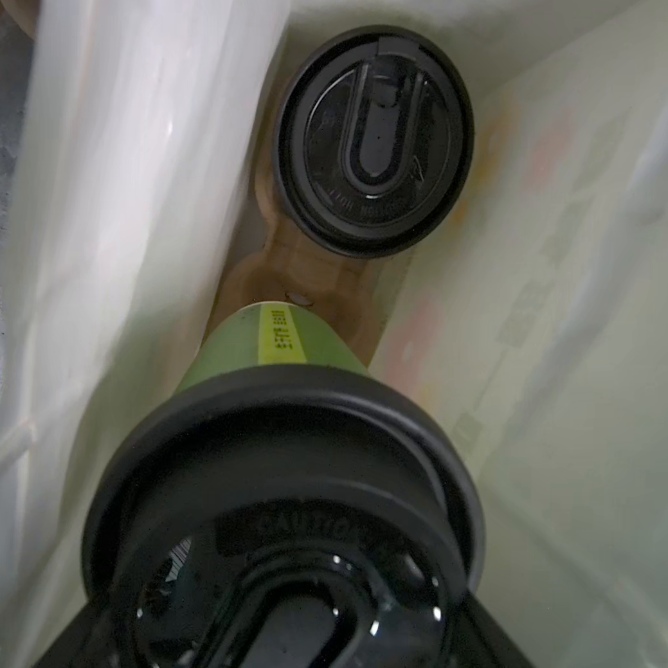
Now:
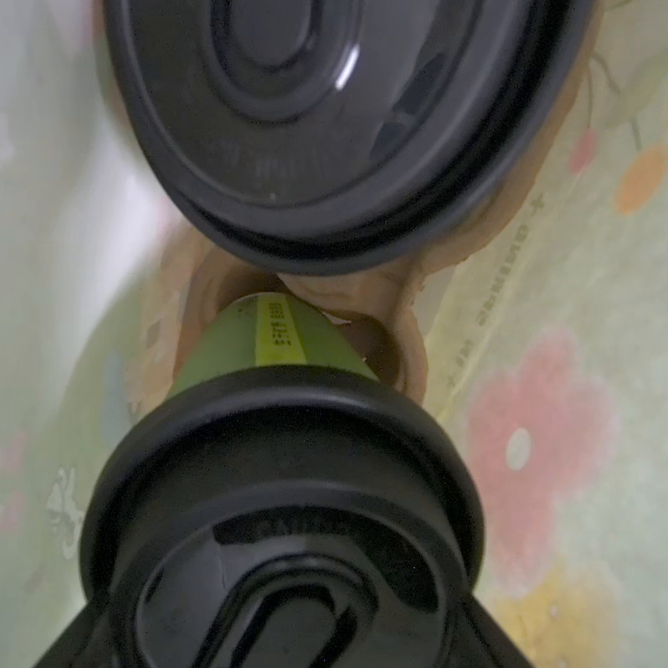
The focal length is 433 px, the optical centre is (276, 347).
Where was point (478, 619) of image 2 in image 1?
on the gripper
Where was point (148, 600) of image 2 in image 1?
on the gripper
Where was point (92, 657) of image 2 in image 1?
on the gripper
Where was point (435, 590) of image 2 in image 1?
on the gripper
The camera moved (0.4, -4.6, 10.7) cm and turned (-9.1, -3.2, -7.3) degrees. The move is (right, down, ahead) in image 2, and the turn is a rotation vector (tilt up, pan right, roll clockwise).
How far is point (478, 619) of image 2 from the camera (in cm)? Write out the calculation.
Same point in image 1: it moves with the camera, so can't triangulate
Depth ≈ 7.7 cm
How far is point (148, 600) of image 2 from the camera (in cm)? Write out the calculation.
Same point in image 1: it moves with the camera, so can't triangulate
Depth ≈ 7.5 cm
